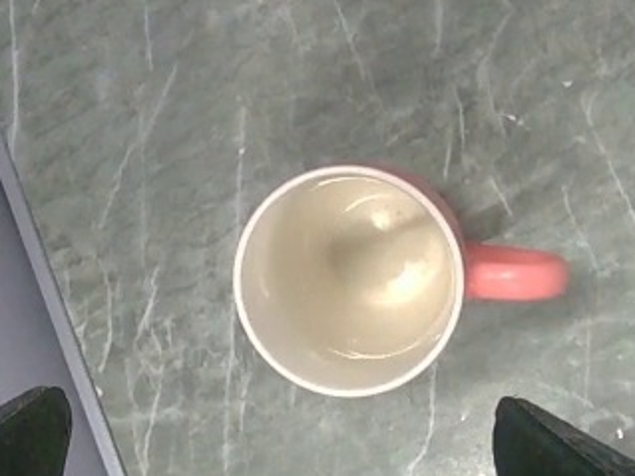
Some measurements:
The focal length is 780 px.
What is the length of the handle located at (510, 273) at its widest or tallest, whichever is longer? 3.6 cm
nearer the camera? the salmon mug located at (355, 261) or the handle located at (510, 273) the handle
